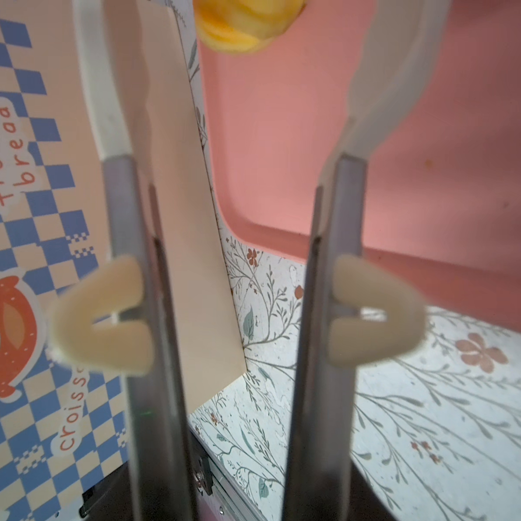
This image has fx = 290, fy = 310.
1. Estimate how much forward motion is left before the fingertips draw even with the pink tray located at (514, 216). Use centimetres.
Approximately 2.2 cm
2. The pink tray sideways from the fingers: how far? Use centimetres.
8.4 cm to the right
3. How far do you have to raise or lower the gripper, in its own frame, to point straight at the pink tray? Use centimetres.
5.7 cm up
